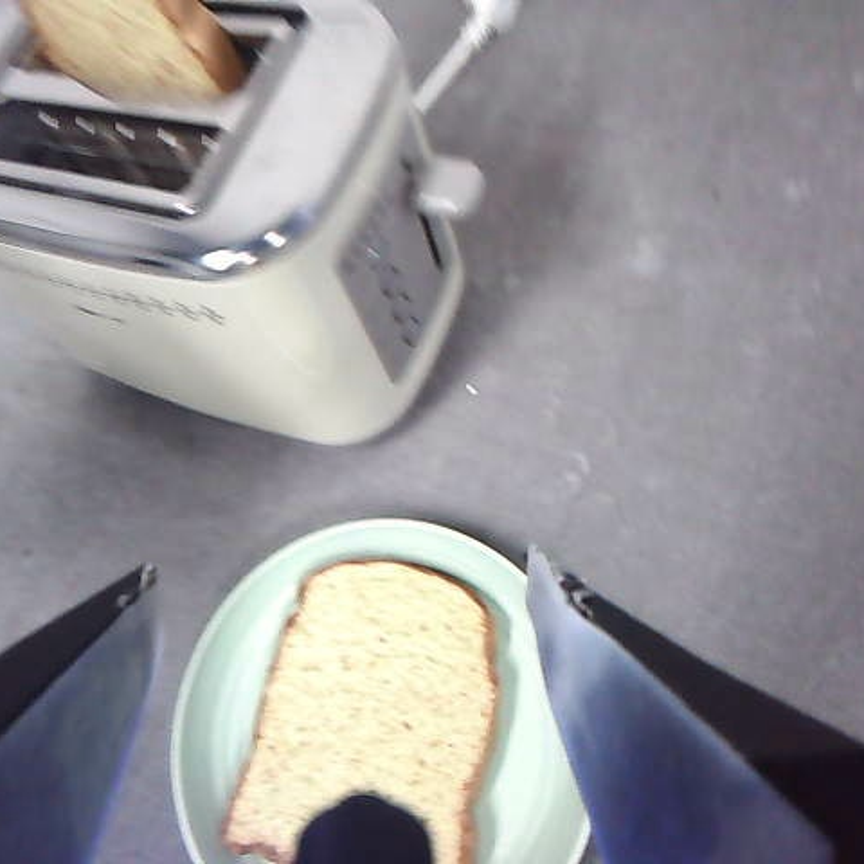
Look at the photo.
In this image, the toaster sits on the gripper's left.
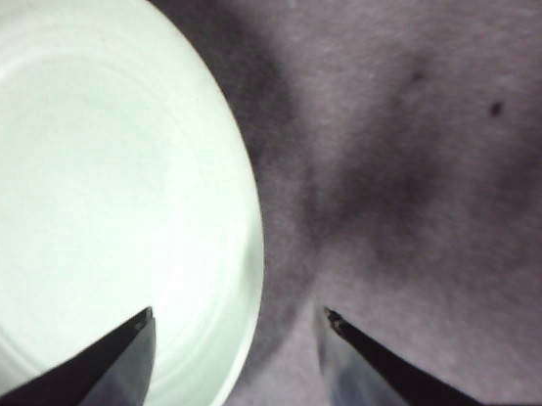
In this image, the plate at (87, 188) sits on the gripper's left.
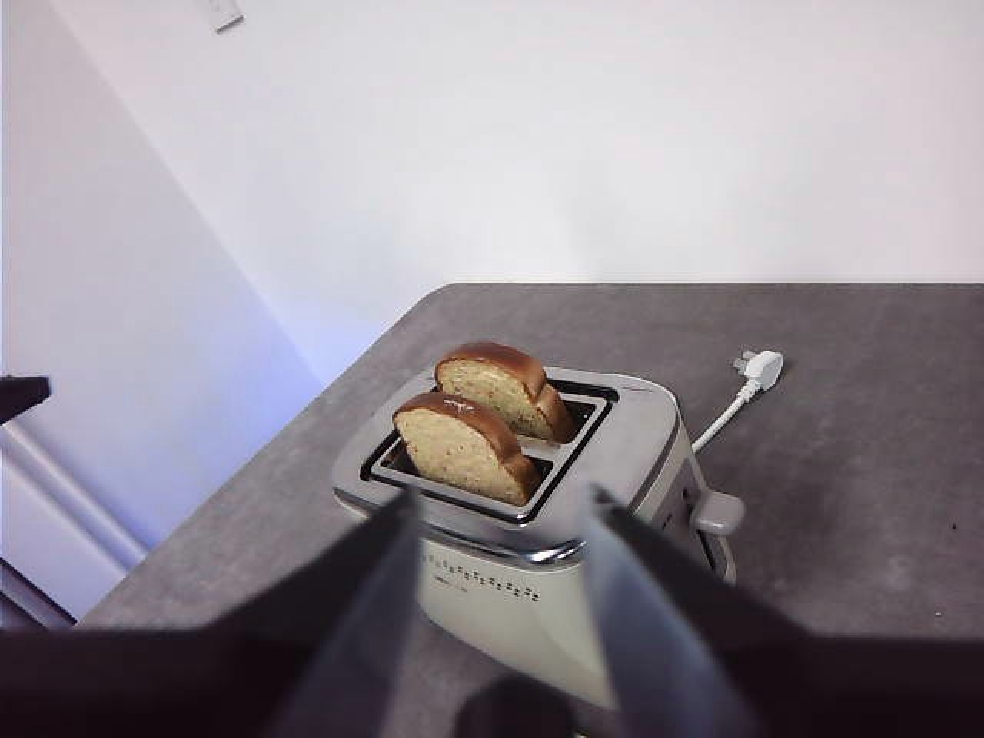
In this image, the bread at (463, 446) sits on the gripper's left.
